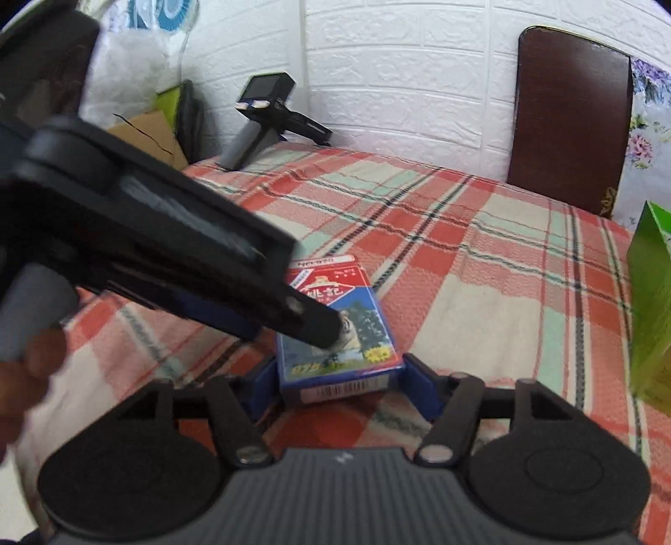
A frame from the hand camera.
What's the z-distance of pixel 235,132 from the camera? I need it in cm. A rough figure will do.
63 cm
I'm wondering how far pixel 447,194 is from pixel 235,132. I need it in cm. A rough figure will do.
55 cm
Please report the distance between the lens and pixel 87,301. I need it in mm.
202 mm
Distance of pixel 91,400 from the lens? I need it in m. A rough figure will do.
0.13 m
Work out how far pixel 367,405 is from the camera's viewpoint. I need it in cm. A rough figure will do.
14 cm
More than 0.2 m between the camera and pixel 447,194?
Yes
